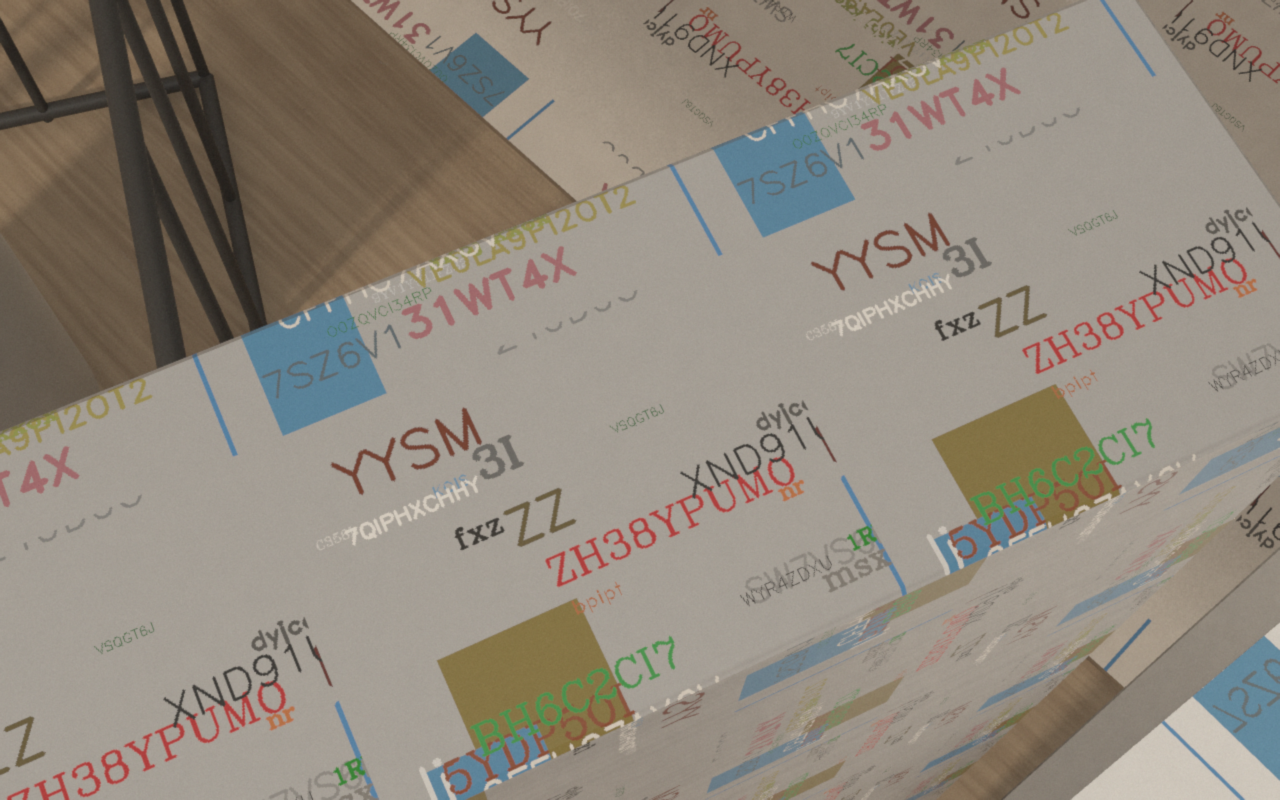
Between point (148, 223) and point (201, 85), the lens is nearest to point (148, 223).
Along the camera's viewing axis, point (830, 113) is 8 inches out.
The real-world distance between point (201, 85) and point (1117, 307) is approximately 15 inches.
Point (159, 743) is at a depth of 7 inches.
